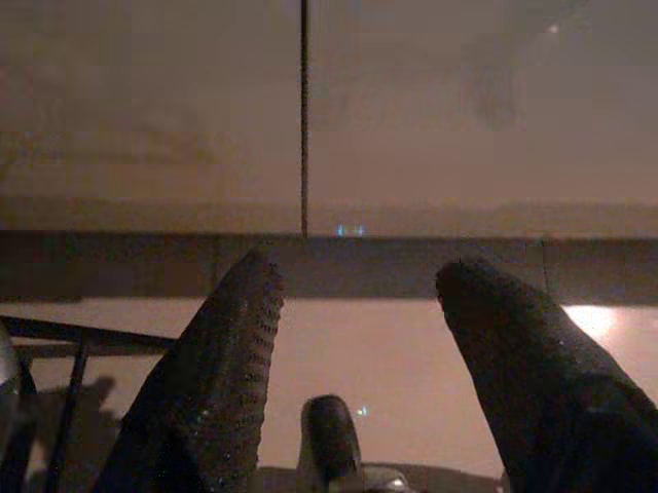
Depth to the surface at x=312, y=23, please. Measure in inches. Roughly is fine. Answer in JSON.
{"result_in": 10}
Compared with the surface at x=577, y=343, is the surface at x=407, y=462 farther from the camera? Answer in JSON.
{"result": true}
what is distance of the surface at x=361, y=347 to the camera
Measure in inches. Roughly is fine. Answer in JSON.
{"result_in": 27}
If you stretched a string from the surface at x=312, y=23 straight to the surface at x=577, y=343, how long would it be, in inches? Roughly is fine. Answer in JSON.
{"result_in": 10}
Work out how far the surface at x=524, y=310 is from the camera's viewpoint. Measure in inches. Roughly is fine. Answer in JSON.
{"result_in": 3}
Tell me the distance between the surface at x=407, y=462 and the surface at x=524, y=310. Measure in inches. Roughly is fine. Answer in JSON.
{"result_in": 25}
